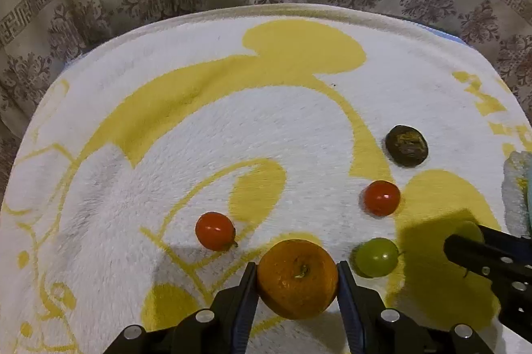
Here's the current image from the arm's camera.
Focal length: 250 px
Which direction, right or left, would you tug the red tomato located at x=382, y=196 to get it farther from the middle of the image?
Right.
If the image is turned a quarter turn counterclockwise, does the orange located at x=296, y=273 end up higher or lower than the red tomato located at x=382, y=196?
Lower.
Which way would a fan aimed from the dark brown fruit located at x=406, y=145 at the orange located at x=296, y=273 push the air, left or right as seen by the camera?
Left.
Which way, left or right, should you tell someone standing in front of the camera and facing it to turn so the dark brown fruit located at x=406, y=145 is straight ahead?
Left.
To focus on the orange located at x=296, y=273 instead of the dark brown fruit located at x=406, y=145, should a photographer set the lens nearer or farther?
Nearer.
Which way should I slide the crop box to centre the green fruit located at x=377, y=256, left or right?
Right.
